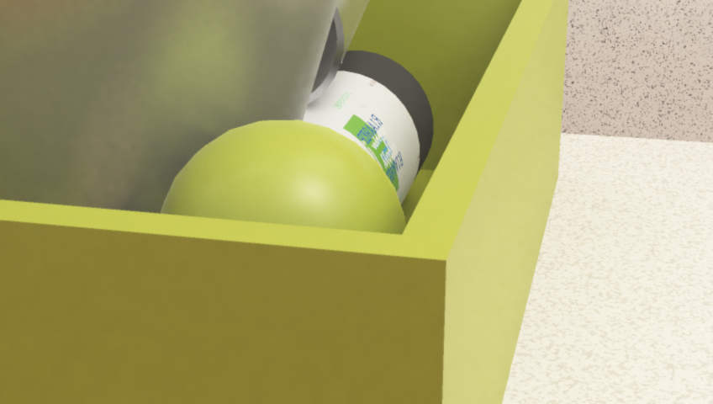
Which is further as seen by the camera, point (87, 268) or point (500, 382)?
point (500, 382)

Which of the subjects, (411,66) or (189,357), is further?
(411,66)

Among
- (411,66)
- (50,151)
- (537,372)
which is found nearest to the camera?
(50,151)

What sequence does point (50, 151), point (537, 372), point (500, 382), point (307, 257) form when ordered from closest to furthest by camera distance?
point (307, 257) < point (50, 151) < point (500, 382) < point (537, 372)

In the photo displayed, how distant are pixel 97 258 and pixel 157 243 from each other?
17 millimetres

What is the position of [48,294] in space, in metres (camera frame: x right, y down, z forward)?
(-0.078, 0.023, 0.335)

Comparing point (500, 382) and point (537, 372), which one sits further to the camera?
point (537, 372)

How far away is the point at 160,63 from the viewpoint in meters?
0.391

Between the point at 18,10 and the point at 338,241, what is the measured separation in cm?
12.6

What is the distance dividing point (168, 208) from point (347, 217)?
56mm

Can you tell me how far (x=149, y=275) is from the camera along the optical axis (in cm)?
32.7

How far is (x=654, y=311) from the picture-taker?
55.8cm

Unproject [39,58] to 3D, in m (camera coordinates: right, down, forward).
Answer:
(-0.093, -0.042, 0.385)

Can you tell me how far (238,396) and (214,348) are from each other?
0.014 meters

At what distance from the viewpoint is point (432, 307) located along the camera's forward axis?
0.313m

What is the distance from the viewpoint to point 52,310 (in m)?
0.337

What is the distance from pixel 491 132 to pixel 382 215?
1.66 inches

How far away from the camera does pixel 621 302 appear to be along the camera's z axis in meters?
0.567

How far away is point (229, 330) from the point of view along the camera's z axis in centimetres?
32.7

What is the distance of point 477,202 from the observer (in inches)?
14.09

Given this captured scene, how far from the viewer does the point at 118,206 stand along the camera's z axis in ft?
1.382

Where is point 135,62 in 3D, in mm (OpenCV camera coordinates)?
(-65, -41, 389)

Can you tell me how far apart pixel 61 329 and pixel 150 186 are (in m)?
0.091
